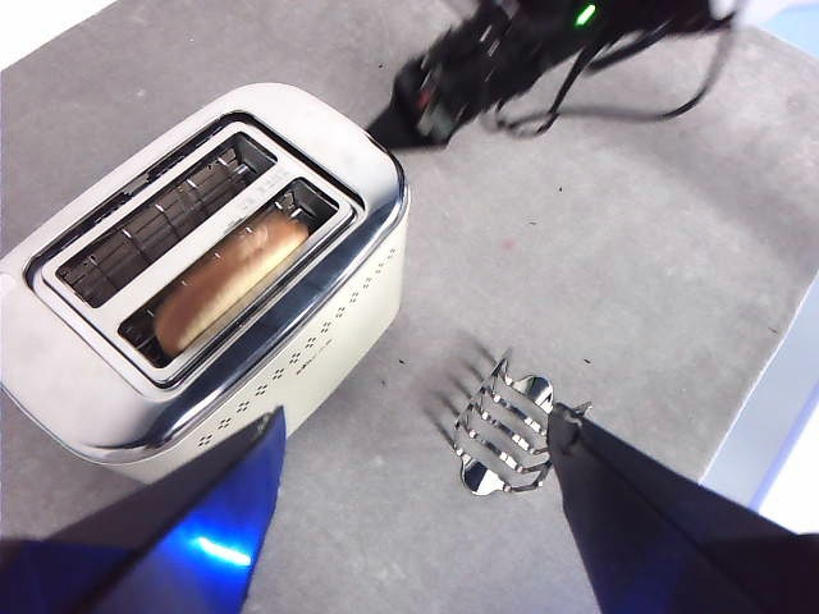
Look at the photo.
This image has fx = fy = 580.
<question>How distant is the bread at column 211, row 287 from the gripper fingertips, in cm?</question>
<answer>22.3 cm.</answer>
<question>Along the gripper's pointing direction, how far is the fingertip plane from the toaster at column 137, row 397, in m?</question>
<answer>0.154 m.</answer>
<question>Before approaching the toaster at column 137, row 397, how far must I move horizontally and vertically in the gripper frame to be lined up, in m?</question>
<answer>0.147 m to the left and 0.079 m down.</answer>
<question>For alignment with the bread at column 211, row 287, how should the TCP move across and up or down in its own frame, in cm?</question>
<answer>11.4 cm to the left and 3.0 cm down.</answer>
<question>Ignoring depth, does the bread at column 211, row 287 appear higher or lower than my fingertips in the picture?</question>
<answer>Higher.</answer>
